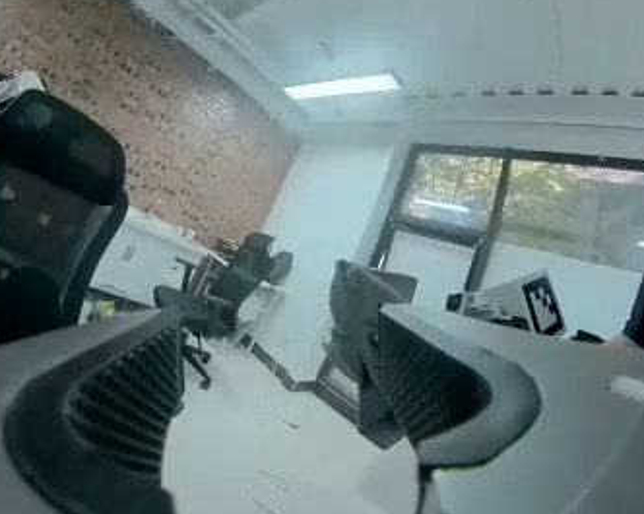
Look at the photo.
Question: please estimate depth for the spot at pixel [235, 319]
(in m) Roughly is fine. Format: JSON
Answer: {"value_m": 2.1}

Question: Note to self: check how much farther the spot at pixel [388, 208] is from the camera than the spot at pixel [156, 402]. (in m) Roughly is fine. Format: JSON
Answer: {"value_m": 2.8}

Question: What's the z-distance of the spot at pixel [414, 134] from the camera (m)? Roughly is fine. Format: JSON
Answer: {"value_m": 2.8}

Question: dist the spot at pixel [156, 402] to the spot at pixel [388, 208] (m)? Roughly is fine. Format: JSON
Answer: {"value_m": 2.9}

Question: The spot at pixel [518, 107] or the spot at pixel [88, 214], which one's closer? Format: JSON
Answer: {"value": "spot at pixel [88, 214]"}

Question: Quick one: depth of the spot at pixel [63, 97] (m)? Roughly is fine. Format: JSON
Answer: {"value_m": 1.6}

